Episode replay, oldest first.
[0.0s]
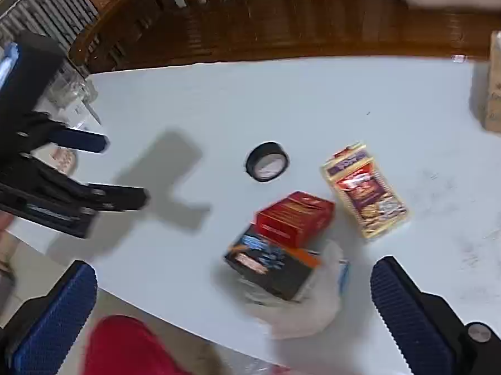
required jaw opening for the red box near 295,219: 6.5 cm
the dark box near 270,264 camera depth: 33.6 cm
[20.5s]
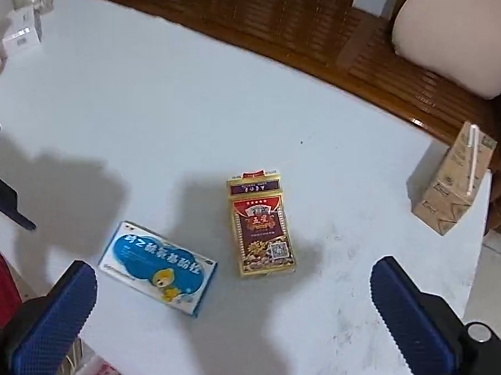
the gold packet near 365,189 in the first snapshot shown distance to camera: 38.0 cm
